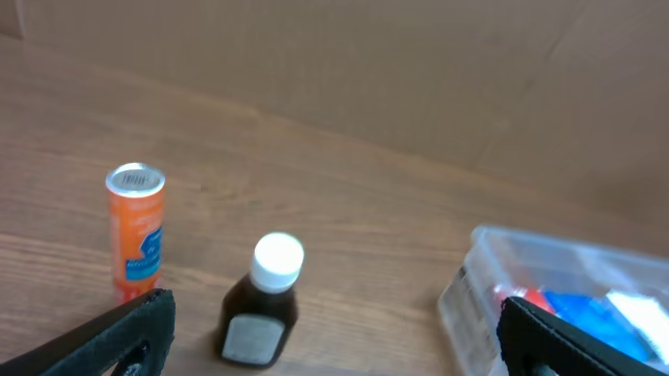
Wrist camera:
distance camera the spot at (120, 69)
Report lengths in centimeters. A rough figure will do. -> Roughly 55 cm from the viewpoint.
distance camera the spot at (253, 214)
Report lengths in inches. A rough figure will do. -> I'd say 15 in.
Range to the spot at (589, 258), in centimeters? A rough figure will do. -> Roughly 38 cm from the viewpoint.
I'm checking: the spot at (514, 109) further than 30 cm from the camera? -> Yes.
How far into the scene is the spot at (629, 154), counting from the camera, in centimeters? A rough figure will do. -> Its depth is about 68 cm.
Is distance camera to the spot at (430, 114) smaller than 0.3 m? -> No.
